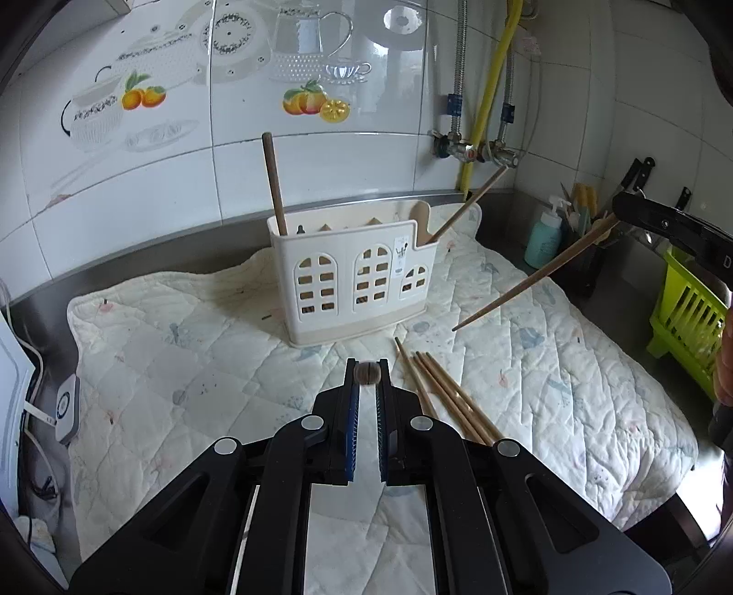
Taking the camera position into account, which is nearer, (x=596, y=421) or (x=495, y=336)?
(x=596, y=421)

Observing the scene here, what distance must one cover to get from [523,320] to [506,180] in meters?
0.397

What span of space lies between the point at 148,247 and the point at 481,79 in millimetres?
644

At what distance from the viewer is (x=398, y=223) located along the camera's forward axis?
278mm

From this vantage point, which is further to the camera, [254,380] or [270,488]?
[254,380]

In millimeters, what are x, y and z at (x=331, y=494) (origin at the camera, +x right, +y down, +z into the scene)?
(-31, 165, 190)

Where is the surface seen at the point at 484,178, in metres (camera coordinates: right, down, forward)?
(0.255, -0.260, 0.551)

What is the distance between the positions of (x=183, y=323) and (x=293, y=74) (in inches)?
14.85

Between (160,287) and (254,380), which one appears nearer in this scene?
(254,380)

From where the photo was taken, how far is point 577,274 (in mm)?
457

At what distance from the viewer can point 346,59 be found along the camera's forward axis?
29.9 centimetres

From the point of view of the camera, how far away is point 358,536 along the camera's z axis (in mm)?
161

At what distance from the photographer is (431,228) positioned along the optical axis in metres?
0.507

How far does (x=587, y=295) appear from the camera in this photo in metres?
0.460

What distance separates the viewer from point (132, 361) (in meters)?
0.268

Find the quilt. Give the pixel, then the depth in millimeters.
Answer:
[182,367], 276 millimeters

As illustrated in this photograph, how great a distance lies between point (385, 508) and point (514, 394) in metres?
0.188

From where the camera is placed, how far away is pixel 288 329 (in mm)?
315
